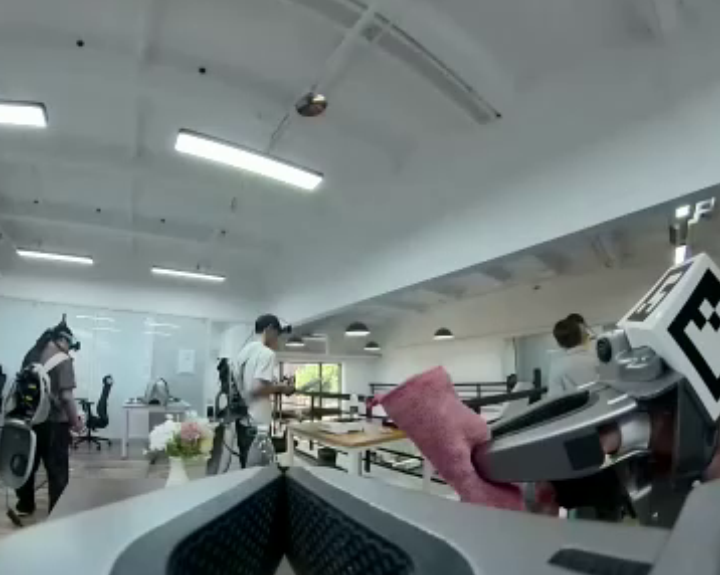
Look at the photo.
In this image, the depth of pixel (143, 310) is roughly four hundred forty-two centimetres.
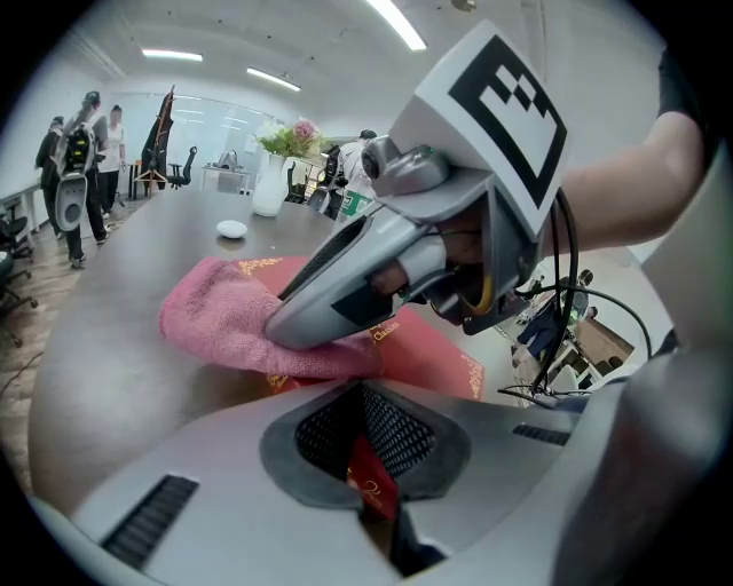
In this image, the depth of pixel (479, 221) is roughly six centimetres.
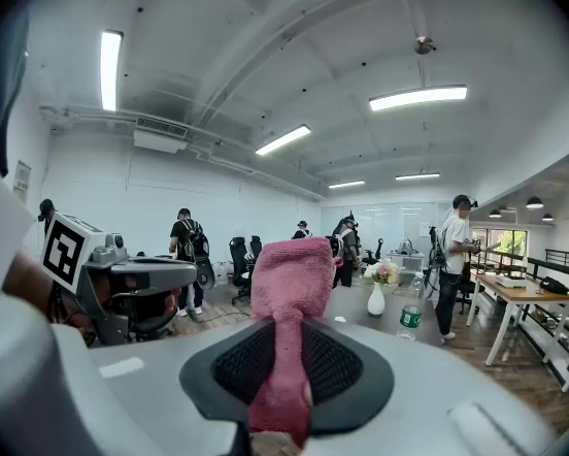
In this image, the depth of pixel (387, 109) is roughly two hundred twenty-one centimetres.
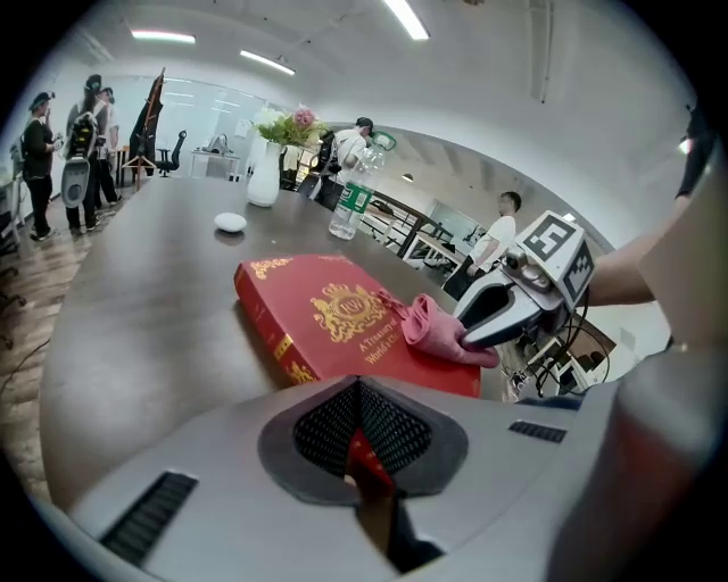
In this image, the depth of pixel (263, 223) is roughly thirty-nine centimetres.
